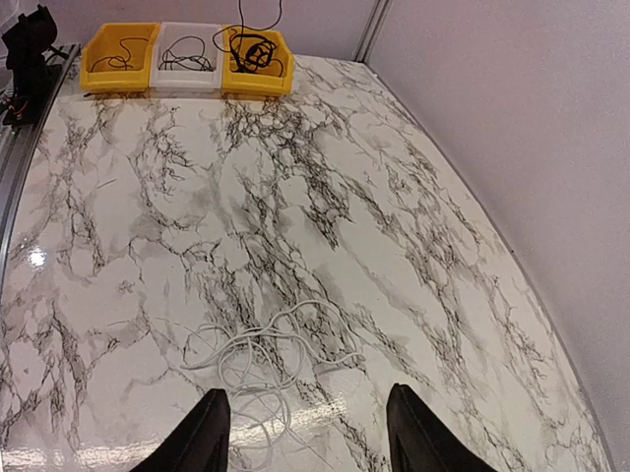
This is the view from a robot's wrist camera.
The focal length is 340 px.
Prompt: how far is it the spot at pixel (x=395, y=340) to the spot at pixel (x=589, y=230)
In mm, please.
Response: Approximately 350 mm.

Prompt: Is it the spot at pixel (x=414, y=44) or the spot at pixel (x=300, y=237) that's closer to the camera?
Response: The spot at pixel (x=300, y=237) is closest.

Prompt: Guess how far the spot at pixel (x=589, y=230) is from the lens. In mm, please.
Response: The depth is 386 mm.

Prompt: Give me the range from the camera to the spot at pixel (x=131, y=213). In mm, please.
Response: Maybe 352 mm.

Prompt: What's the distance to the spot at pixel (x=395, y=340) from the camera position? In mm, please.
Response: The depth is 347 mm.

